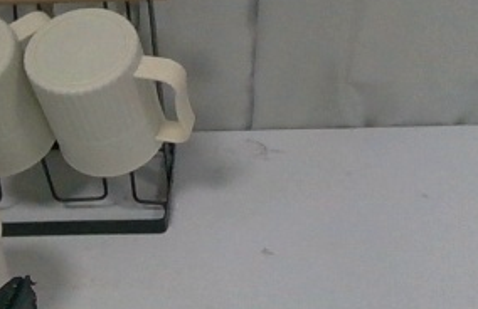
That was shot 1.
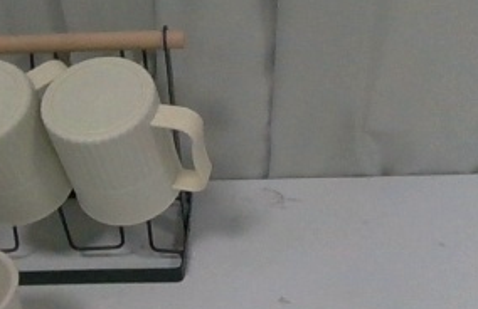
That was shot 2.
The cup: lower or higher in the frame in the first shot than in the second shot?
higher
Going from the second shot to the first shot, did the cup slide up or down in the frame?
up
